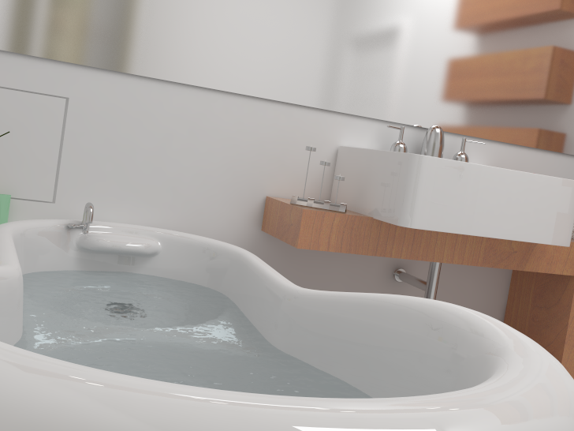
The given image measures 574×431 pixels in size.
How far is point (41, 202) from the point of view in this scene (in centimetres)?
221

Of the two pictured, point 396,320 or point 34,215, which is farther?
point 34,215

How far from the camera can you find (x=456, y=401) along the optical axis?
0.69 metres

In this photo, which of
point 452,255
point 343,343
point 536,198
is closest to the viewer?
point 343,343

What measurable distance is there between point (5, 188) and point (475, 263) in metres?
1.54

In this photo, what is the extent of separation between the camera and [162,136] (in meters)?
2.31

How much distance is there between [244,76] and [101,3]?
0.51 meters

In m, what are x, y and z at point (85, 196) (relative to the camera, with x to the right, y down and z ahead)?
(-0.64, -0.06, 2.25)

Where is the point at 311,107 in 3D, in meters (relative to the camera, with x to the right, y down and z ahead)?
(0.09, -0.38, 2.48)

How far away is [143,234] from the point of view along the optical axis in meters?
2.21

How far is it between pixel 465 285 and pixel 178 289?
1.28 metres

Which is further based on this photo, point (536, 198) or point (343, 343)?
point (536, 198)

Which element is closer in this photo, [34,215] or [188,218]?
[34,215]

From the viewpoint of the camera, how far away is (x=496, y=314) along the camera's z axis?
2.88 metres

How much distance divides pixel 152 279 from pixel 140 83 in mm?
635

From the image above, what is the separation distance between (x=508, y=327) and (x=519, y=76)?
1900mm

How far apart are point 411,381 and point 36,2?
161 centimetres

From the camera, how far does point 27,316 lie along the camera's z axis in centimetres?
153

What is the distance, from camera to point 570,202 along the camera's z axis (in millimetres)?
2243

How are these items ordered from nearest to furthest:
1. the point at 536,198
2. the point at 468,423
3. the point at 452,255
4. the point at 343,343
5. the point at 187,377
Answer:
the point at 468,423, the point at 187,377, the point at 343,343, the point at 536,198, the point at 452,255

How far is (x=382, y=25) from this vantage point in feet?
8.26

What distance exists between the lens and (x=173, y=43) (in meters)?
2.27

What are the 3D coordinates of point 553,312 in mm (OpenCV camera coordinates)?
(1006, 368, 2630)
